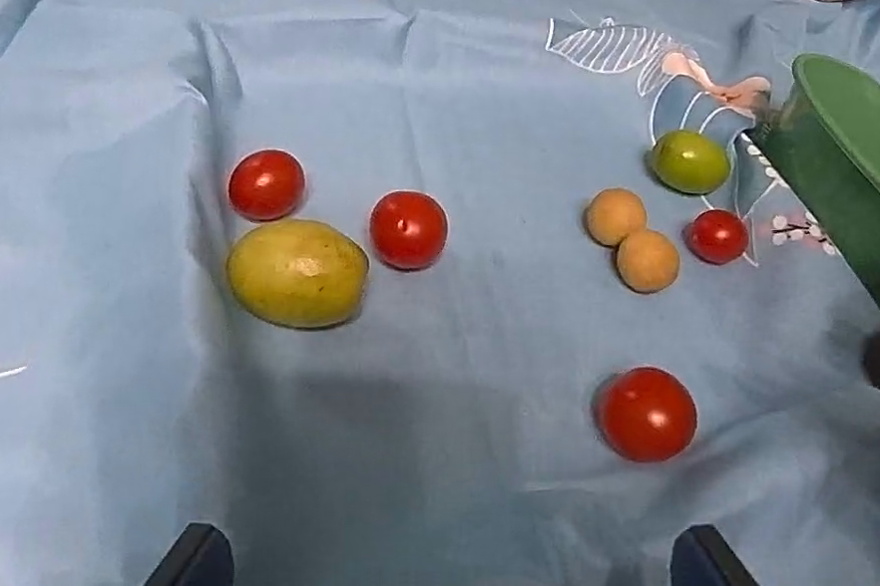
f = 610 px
0.025 metres wide hole, the green fruit at (x=288, y=271) pass or not
(yes/no) no
How far would I have to move to get from the green fruit at (x=288, y=271) to the red tomato at (x=644, y=411) in a straight line? roughly 0.117 metres
Tell me how far into the scene the red tomato at (x=644, y=411) sits, measured from the camera. roughly 0.185 metres
